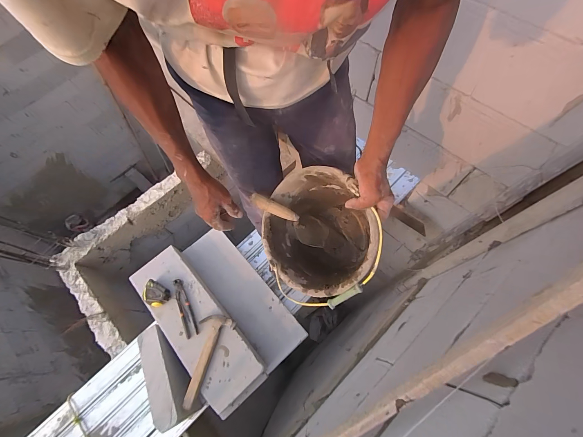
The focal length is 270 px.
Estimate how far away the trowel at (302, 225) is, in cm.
69.3
